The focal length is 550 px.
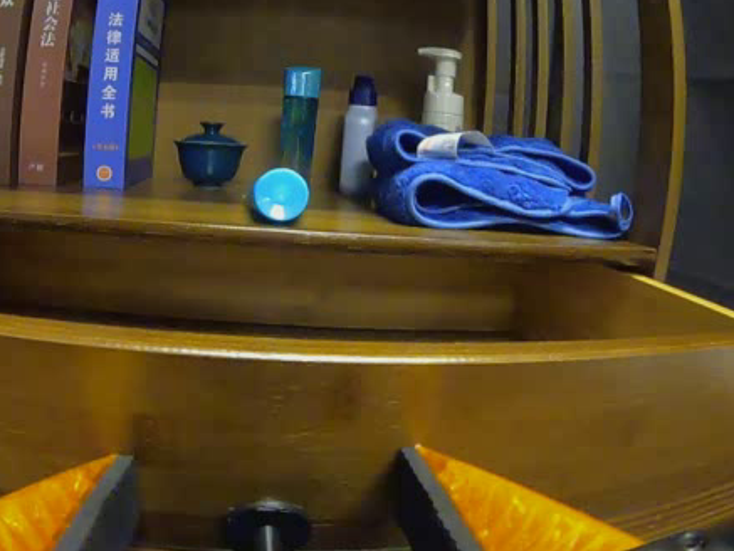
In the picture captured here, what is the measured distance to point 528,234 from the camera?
0.369m

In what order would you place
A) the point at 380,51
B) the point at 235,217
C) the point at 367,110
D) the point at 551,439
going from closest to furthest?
the point at 551,439 → the point at 235,217 → the point at 367,110 → the point at 380,51

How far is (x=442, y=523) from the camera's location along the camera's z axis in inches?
4.46

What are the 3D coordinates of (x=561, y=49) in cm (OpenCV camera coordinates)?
(18.9, -23.0, 44.6)

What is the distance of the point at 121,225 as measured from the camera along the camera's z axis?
272mm

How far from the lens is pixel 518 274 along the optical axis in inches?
16.83

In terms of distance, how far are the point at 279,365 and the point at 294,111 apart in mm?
429

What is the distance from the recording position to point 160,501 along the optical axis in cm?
14.4

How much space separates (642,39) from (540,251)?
0.639 feet

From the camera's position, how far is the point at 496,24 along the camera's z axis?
59.6 centimetres

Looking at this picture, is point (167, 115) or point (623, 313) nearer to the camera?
point (623, 313)

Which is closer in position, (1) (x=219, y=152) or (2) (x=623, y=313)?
(2) (x=623, y=313)

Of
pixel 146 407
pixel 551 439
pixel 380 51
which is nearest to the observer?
pixel 146 407

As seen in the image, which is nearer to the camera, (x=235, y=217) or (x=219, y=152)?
(x=235, y=217)

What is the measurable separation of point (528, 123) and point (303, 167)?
245 millimetres

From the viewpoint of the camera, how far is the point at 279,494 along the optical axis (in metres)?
0.150

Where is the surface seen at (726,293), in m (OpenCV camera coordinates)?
(0.595, 0.044, 0.762)

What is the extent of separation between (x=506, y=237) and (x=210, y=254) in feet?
0.659

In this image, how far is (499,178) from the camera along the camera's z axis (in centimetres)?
35.9

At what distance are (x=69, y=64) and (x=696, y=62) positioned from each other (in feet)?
3.150

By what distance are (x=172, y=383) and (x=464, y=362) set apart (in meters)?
0.079

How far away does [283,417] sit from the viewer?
0.143m

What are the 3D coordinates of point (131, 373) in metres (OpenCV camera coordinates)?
(-0.060, 0.030, 0.132)
